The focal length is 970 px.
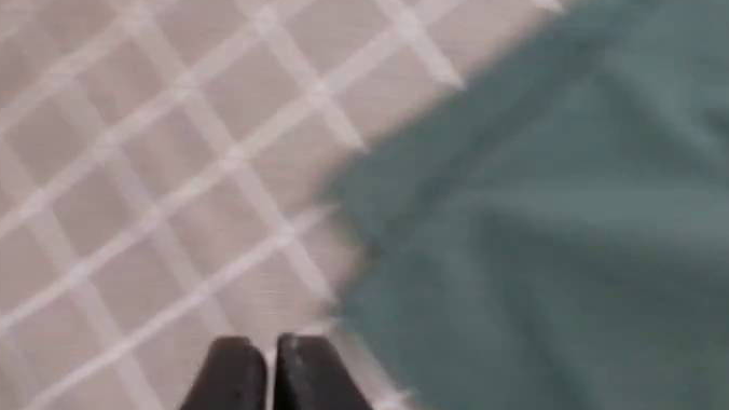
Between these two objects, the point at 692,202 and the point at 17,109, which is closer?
the point at 692,202

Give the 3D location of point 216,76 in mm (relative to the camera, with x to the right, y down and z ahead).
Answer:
(-61, -53, 395)

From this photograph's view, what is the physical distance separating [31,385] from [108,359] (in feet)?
0.127

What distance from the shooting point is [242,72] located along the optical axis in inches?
15.44

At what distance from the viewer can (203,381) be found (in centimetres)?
10.0

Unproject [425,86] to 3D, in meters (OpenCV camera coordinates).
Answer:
(0.023, -0.045, 0.376)

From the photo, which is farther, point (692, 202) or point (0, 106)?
point (0, 106)

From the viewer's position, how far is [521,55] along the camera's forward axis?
1.198 feet

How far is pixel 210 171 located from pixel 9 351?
124mm

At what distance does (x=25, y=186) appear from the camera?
0.415 meters

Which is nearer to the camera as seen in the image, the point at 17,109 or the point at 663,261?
the point at 663,261

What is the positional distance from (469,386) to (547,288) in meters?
0.047

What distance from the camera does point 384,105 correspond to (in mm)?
380

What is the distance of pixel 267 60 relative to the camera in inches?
15.35

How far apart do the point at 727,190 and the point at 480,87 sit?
0.090m

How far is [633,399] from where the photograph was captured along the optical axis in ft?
1.184

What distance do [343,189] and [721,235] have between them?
0.133 metres

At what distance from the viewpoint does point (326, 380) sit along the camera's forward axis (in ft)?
0.334

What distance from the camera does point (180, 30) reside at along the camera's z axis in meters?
0.397

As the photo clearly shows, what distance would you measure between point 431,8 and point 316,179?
0.080 metres

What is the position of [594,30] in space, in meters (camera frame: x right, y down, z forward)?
(0.081, -0.062, 0.358)
